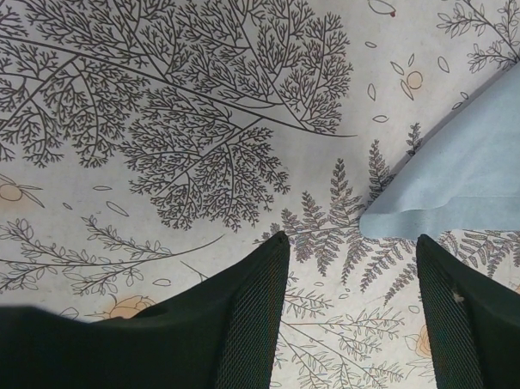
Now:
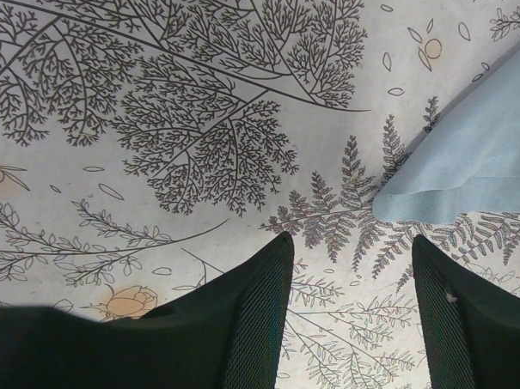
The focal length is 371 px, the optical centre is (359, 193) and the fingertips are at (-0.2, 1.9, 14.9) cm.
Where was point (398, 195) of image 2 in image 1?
[384, 213]
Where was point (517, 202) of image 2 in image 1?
[500, 220]
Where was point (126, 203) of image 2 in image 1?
[131, 220]
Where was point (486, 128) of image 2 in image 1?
[466, 152]
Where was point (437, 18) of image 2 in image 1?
[417, 53]
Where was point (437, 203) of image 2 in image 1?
[420, 221]
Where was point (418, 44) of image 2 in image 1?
[400, 76]
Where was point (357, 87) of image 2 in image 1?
[344, 114]
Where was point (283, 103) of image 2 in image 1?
[275, 129]
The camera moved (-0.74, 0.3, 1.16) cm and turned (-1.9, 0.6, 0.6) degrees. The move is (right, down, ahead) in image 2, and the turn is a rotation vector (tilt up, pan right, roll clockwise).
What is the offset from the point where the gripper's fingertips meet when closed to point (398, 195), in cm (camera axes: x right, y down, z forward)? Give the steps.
Same point in image 1: (384, 213)
Lens distortion: small
Corrected for the turn = (384, 213) rotated by (1.9, -0.6, -0.6) degrees = (380, 200)
Shift in x = 380 − 398 = -18 px
Pixels from centre = 380 − 359 = 21 px
Depth = (focal length × move right − pixels from centre × move ahead) ÷ shift = (371 × (-0.74) − 21 × 1.16) ÷ (-18) = (-274.54 − 24.36) ÷ (-18) = -298.9 ÷ (-18) = 16.6 cm
Right of the camera = (x − centre x) × depth ÷ focal length = (398 − 359) × 16.6 ÷ 371 = 1.7 cm
Down from the camera = (y − centre y) × depth ÷ focal length = (195 − 193) × 16.6 ÷ 371 = 0.1 cm
From the fingertips = (right, down, depth) − fingertips = (1.7, 0.1, 16.6) − (-0.2, 1.9, 14.9) = (1.9, -1.8, 1.7) cm
Between the fingers? no
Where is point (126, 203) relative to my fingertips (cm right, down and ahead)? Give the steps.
Same point in image 1: (131, 220)
Lens distortion: small
Corrected for the turn = (131, 220) rotated by (1.9, -0.6, -0.6) degrees = (126, 210)
Shift in y = 210 − 203 = 7 px, too small to triangulate
Depth ≈ 13.5 cm
Right of the camera = (x − centre x) × depth ÷ focal length = (126 − 359) × 13.5 ÷ 371 = -8.5 cm
Down from the camera = (y − centre y) × depth ÷ focal length = (203 − 193) × 13.5 ÷ 371 = 0.4 cm
From the fingertips = (right, down, depth) − fingertips = (-8.5, 0.4, 13.5) − (-0.2, 1.9, 14.9) = (-8.3, -1.5, -1.4) cm
Between the fingers? no
